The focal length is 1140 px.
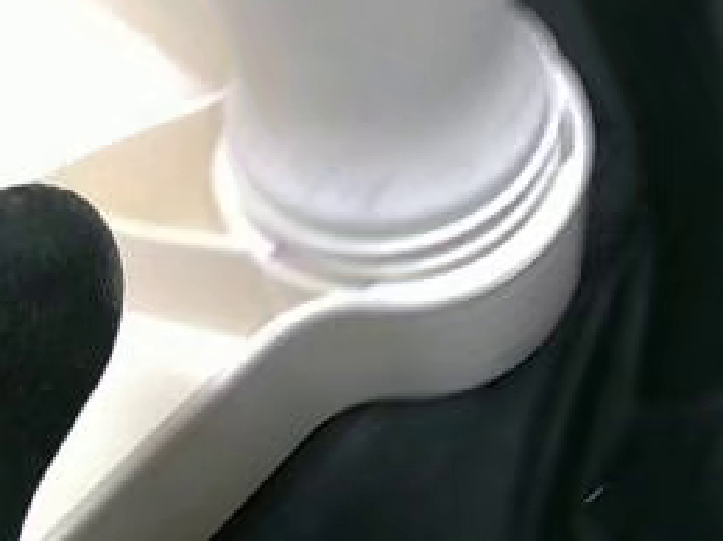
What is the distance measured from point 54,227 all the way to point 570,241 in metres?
0.104

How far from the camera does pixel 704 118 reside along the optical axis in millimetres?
193

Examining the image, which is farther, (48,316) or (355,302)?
(355,302)

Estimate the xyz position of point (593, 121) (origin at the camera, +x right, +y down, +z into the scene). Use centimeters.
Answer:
(4.0, -2.6, 19.6)

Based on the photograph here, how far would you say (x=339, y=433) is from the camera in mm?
177

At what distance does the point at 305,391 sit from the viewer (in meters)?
0.170

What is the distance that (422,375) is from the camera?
0.175 m

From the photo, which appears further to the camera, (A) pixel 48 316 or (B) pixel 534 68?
(B) pixel 534 68

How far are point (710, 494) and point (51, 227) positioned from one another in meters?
0.110

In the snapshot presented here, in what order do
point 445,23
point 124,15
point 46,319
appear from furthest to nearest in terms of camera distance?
point 124,15 → point 445,23 → point 46,319

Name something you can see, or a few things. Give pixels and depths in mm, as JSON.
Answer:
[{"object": "socket", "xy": [420, 249], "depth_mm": 164}]

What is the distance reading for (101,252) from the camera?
9.2cm

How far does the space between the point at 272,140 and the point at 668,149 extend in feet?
0.229

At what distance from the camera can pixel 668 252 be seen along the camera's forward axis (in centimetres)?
18.1

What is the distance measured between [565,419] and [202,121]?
74 millimetres

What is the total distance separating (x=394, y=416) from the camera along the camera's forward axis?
0.178 m

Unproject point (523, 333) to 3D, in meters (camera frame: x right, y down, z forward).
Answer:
(0.025, 0.009, 0.178)

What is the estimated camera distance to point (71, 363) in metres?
0.084
